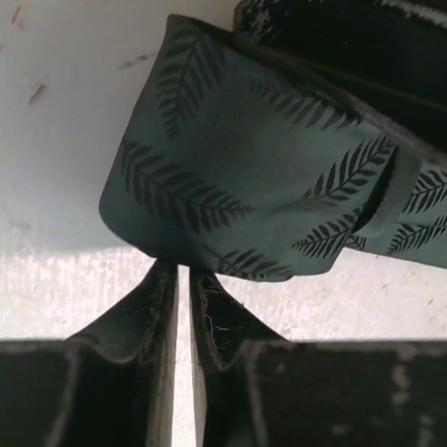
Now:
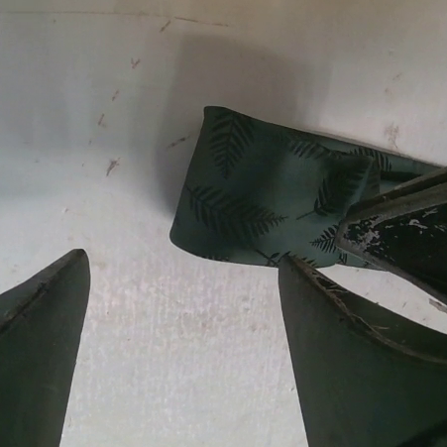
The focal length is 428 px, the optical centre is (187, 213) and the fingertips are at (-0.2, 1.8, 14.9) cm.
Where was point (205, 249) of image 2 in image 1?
[140, 235]
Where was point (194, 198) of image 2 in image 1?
[127, 159]
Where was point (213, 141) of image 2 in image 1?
[163, 74]
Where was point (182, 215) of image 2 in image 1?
[113, 181]
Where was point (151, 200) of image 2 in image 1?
[94, 144]
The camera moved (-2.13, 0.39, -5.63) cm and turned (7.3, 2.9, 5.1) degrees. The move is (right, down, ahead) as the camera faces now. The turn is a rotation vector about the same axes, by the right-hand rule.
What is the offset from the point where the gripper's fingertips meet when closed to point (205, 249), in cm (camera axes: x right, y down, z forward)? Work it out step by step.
Match in image 1: (140, 235)
Lens distortion: small
With the camera's turn undone = (140, 235) rotated by (-7.3, -2.9, -5.1) degrees = (122, 296)
Shift in x = 122 - 205 = -83 px
Pixels from centre = 122 - 187 = -65 px
Depth = (focal length * move right - pixels from centre * move ahead) / shift = (428 * (-2.13) - (-65) * (-5.63)) / (-83) = (-911.64 - 365.95) / (-83) = -1277.59 / (-83) = 15.4 cm
Right of the camera = (x - centre x) * depth / focal length = (205 - 187) * 15.4 / 428 = 0.6 cm
Down from the camera = (y - centre y) * depth / focal length = (249 - 213) * 15.4 / 428 = 1.3 cm
Offset = (right, down, depth) - fingertips = (0.6, 1.3, 15.4) - (-0.2, 1.8, 14.9) = (0.8, -0.5, 0.5) cm
Between the fingers? maybe
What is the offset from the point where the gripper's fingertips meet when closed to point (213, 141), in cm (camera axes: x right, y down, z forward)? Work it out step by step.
Match in image 1: (163, 74)
Lens distortion: small
With the camera's turn undone = (163, 74) rotated by (-7.3, -2.9, -5.1) degrees = (133, 135)
Shift in x = 133 - 213 = -80 px
Pixels from centre = 133 - 187 = -54 px
Depth = (focal length * move right - pixels from centre * move ahead) / shift = (428 * (-2.13) - (-54) * (-5.63)) / (-80) = (-911.64 - 304.02) / (-80) = -1215.66 / (-80) = 15.2 cm
Right of the camera = (x - centre x) * depth / focal length = (213 - 187) * 15.2 / 428 = 0.9 cm
Down from the camera = (y - centre y) * depth / focal length = (141 - 213) * 15.2 / 428 = -2.6 cm
Offset = (right, down, depth) - fingertips = (0.9, -2.6, 15.2) - (-0.2, 1.8, 14.9) = (1.1, -4.4, 0.3) cm
Between the fingers? no
